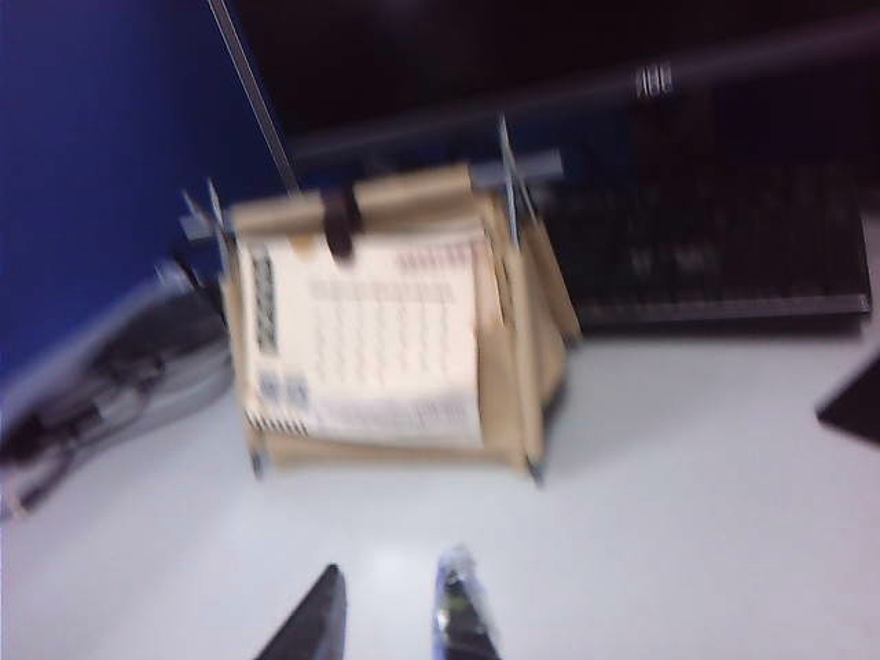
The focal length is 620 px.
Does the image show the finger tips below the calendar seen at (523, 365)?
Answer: Yes.
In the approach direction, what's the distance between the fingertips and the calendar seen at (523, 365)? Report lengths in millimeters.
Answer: Approx. 199 mm.
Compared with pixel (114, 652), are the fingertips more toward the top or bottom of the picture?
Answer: Top.
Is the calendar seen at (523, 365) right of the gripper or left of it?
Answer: Right.
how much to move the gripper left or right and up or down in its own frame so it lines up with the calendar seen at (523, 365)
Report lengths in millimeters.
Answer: Right: 43 mm / down: 100 mm.
